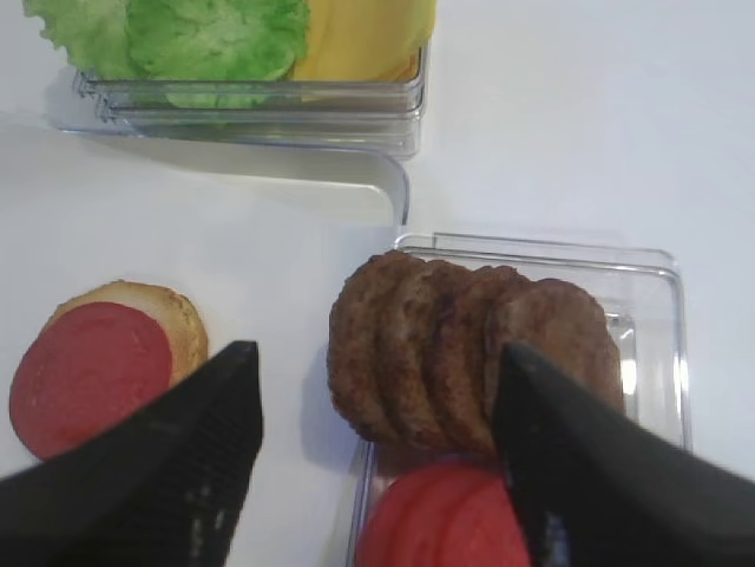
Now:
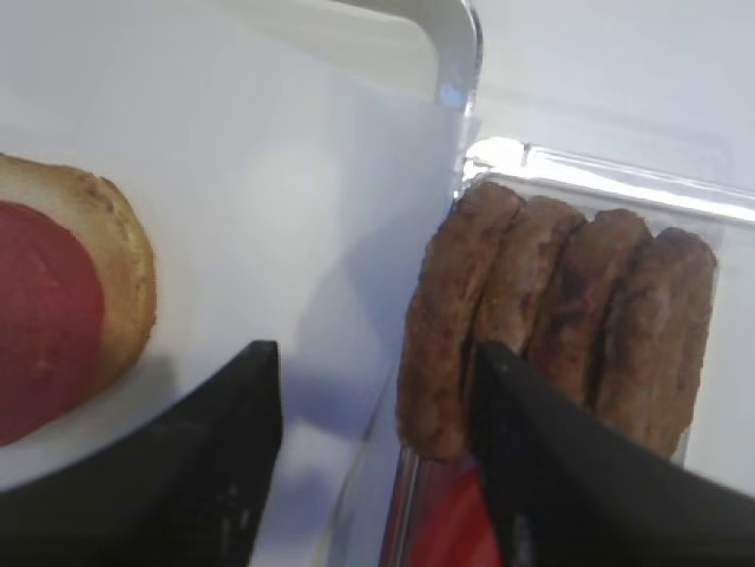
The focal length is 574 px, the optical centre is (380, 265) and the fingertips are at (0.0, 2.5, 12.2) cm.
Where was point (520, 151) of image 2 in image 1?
[431, 240]
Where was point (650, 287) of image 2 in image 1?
[507, 300]
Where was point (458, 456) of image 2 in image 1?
[384, 429]
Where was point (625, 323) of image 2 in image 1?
[493, 325]
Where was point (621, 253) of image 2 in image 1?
[487, 283]
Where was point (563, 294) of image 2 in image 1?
[442, 306]
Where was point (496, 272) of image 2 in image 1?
[391, 292]
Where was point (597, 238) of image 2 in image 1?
[470, 276]
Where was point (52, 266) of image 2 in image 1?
[142, 340]
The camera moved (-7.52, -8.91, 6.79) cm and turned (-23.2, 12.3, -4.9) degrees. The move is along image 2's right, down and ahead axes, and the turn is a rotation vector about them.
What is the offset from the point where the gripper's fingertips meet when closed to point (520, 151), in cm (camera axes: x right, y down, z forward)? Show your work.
Same point in image 1: (431, 240)
Lens distortion: small
Without the rotation = (431, 240) rotated by (23.2, -12.3, 4.9) degrees = (318, -13)
Shift in x = 318 - 520 = -202 px
Pixels from centre = 318 - 380 = -62 px
Depth = (focal length · move right - pixels from centre · move ahead) / shift = (574 · (-7.52) - (-62) · 6.79) / (-202) = (-4316.48 - (-420.98)) / (-202) = -3895.5 / (-202) = 19.3 cm
Right of the camera = (x - centre x) · depth / focal length = (520 - 380) · 19.3 / 574 = 4.7 cm
Down from the camera = (y - centre y) · depth / focal length = (151 - 265) · 19.3 / 574 = -3.8 cm
From the fingertips = (right, down, depth) - fingertips = (4.7, -3.8, 19.3) - (0.0, 2.5, 12.2) = (4.7, -6.3, 7.1) cm
Between the fingers? no
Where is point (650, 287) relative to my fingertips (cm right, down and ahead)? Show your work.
Same point in image 1: (507, 300)
Lens distortion: small
Without the rotation = (507, 300) rotated by (23.2, -12.3, 4.9) degrees = (391, 67)
Shift in x = 391 - 650 = -259 px
Pixels from centre = 391 - 380 = 11 px
Depth = (focal length · move right - pixels from centre · move ahead) / shift = (574 · (-7.52) - 11 · 6.79) / (-259) = (-4316.48 - 74.69) / (-259) = -4391.17 / (-259) = 17.0 cm
Right of the camera = (x - centre x) · depth / focal length = (650 - 380) · 17.0 / 574 = 8.0 cm
Down from the camera = (y - centre y) · depth / focal length = (287 - 265) · 17.0 / 574 = 0.7 cm
From the fingertips = (right, down, depth) - fingertips = (8.0, 0.7, 17.0) - (0.0, 2.5, 12.2) = (8.0, -1.8, 4.8) cm
Between the fingers? no
